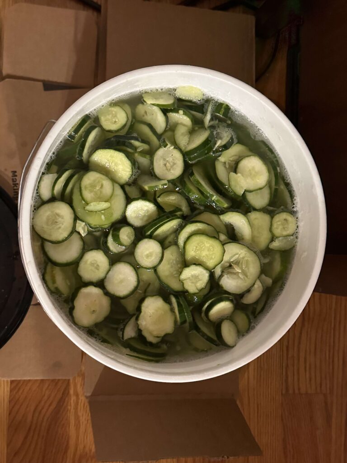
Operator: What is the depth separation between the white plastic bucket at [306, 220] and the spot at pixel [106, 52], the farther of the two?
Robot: By about 11.3cm.
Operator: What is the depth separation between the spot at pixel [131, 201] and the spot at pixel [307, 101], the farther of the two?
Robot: By about 14.7cm.
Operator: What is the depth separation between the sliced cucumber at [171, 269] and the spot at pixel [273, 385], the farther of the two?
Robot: By about 15.0cm.
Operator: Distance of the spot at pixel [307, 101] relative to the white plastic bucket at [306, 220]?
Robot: Looks like 20.8cm.
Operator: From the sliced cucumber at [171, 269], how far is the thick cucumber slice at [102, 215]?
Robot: 9.4cm
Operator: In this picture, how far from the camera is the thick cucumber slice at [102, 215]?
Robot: About 63.2cm from the camera.
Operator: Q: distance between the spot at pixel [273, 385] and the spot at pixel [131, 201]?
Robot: 33.9cm
